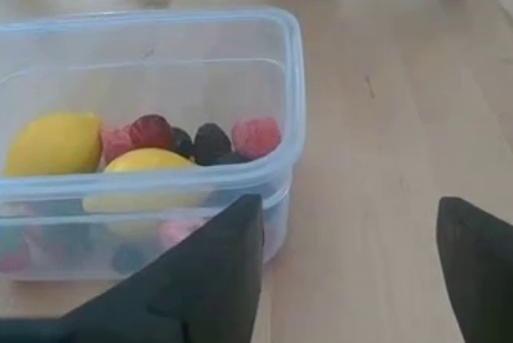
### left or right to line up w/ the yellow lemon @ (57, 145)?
left

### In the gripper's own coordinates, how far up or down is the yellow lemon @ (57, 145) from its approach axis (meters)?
0.031 meters down

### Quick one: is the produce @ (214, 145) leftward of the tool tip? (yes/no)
yes

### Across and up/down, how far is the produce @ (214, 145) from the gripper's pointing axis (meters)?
0.058 meters left / 0.035 meters down

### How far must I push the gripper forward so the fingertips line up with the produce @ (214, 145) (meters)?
0.157 meters

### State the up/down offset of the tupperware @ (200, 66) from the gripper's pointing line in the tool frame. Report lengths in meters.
0.005 meters up

